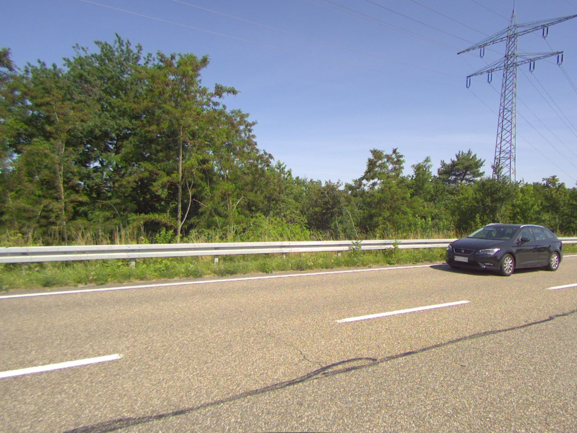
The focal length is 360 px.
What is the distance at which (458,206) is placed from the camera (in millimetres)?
29103

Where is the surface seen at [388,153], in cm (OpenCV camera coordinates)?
(626, -382, 2214)

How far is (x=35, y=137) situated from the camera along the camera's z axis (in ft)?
57.3

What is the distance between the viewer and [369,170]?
25.5m

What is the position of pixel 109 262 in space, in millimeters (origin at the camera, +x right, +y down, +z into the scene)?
(-3973, 986, 7981)

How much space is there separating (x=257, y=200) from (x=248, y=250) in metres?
15.5

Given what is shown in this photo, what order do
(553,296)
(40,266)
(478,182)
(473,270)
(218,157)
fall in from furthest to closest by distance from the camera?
(478,182), (218,157), (473,270), (40,266), (553,296)

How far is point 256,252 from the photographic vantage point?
1207 centimetres

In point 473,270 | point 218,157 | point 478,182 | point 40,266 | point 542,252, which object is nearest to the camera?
point 40,266

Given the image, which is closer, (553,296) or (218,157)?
(553,296)

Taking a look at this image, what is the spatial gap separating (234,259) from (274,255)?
1.21 m

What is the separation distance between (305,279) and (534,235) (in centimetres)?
764

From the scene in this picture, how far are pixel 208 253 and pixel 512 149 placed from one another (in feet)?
202

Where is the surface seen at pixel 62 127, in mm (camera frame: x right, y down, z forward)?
(-10553, -4003, 16938)

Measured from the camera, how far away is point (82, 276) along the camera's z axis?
752 centimetres

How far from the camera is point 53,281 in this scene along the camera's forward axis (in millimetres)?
7225

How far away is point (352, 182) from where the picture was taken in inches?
995

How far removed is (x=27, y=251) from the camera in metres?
7.44

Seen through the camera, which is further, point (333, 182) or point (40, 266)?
point (333, 182)

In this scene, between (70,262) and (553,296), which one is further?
(70,262)

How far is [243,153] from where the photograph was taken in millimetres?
21365

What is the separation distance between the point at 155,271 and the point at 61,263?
6.27 ft

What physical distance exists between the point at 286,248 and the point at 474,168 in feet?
168
